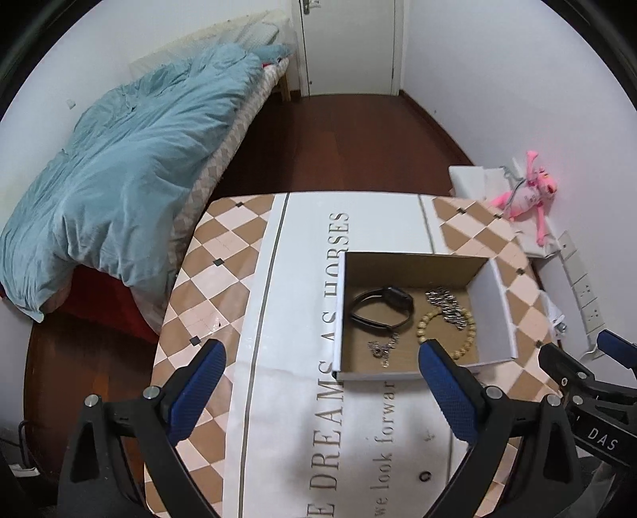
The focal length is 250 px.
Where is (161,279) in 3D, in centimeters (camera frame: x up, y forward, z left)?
(-1.3, 33.0, 25.2)

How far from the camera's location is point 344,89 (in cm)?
183.4

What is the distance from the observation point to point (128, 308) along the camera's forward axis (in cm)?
37.4

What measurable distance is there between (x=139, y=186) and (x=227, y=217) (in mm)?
164

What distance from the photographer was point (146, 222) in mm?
294

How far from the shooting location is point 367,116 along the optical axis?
154.2 centimetres

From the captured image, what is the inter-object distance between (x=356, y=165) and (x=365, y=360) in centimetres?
114.6

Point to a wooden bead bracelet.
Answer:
(425, 322)

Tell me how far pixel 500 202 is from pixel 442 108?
3.333 ft

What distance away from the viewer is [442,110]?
1222mm

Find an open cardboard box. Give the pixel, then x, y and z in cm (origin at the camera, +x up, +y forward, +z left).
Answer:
(492,314), at (-4.9, 22.3, -19.3)

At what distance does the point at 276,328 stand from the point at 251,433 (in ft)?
0.421

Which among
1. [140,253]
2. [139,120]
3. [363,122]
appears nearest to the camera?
[140,253]

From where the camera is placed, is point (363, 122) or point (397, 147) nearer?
point (397, 147)

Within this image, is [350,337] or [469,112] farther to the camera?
[469,112]

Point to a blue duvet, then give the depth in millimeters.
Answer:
(119, 179), 271 millimeters

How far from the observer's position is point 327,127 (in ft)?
4.769

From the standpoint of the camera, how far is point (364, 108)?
64.70 inches

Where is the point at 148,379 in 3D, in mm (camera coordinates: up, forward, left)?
(-382, 645, 607)

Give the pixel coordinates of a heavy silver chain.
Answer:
(445, 302)

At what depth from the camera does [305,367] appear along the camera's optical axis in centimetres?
25.5

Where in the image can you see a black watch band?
[380, 308]
